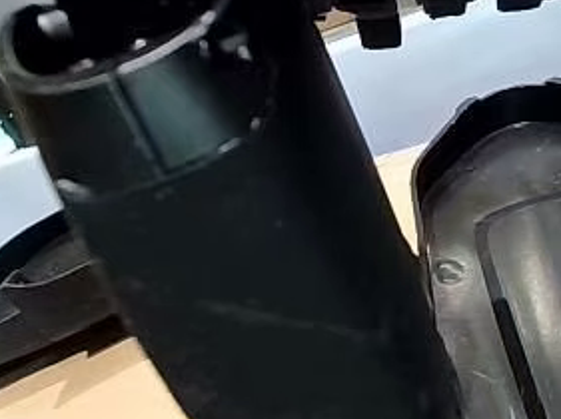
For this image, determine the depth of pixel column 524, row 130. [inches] Around 9.7 inches.
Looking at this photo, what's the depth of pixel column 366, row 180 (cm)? Estimated at 7.2 centimetres.
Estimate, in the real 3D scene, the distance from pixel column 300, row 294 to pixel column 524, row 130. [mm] Around 209 millimetres.
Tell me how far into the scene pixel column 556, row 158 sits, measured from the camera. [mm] Estimated at 223 millimetres.
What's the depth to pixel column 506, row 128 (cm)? Around 25.3 centimetres.
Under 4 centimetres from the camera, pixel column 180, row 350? No
